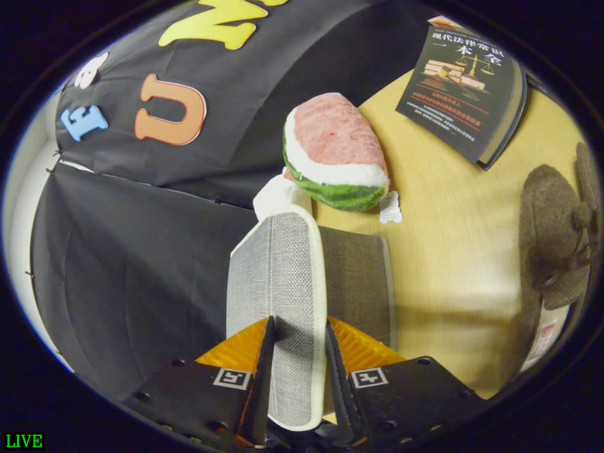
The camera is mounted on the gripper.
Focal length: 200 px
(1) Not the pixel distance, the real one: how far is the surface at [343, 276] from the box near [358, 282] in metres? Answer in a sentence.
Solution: The direct distance between the surface at [343, 276] and the box near [358, 282] works out to 0.026 meters.
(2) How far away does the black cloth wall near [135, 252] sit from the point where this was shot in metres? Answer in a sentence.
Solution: Measured from the camera, the black cloth wall near [135, 252] is 0.675 meters away.
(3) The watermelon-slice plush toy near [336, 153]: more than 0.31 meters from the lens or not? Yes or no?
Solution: no
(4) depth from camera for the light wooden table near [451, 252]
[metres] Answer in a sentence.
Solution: The range from the camera to the light wooden table near [451, 252] is 0.190 meters.
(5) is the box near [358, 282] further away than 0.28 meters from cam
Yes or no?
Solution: no
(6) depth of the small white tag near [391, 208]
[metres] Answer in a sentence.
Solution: The small white tag near [391, 208] has a depth from the camera of 0.280 meters.
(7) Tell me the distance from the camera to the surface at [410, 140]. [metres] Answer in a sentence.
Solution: The surface at [410, 140] lies at roughly 0.267 meters from the camera.
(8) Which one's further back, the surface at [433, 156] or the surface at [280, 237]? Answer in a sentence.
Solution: Between the surface at [433, 156] and the surface at [280, 237], the more distant from the lens is the surface at [433, 156].
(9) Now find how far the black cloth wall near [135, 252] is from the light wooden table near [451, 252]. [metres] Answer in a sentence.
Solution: The Euclidean distance from the light wooden table near [451, 252] to the black cloth wall near [135, 252] measures 1.054 meters.
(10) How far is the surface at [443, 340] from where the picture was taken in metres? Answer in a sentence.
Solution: Measured from the camera, the surface at [443, 340] is 0.157 meters away.
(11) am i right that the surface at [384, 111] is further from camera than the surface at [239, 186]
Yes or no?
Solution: no
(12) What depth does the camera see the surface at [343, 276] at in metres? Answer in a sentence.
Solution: From where the picture was taken, the surface at [343, 276] is about 0.193 meters away.
